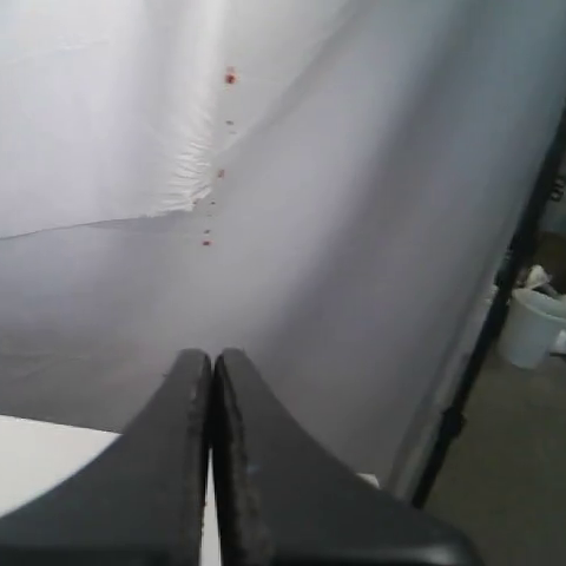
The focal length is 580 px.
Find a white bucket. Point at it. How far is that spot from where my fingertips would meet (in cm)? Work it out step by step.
Where the fingertips would meet: at (211, 422), depth ≈ 12.0 cm
White bucket: at (537, 318), depth ≈ 264.3 cm
Ahead = object depth − fingertip depth = 264.3 − 12.0 = 252.3 cm
Right of the fingertips ≈ 149.7 cm
Down from the fingertips ≈ 23.3 cm
Total distance = √(ahead² + right² + down²) = √(252.3² + 149.7² + 23.3²) = 294.3 cm
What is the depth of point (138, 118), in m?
0.81
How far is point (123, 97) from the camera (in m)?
0.79
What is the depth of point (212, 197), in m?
0.87
